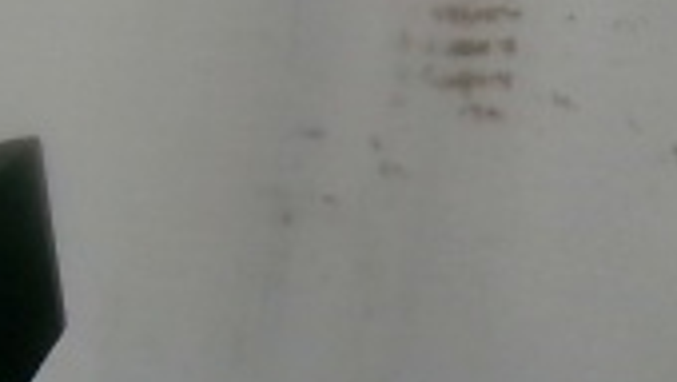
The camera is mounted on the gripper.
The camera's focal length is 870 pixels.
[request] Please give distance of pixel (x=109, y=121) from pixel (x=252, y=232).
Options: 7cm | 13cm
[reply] 7cm
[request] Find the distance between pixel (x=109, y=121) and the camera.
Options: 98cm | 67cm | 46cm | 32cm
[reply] 32cm
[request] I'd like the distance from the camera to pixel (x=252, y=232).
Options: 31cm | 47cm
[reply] 31cm
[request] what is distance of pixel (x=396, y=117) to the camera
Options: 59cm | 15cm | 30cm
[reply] 30cm
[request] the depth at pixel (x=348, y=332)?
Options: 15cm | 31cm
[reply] 31cm
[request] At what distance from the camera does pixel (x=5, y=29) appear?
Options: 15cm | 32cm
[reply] 32cm
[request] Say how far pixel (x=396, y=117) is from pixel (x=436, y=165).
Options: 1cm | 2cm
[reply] 2cm
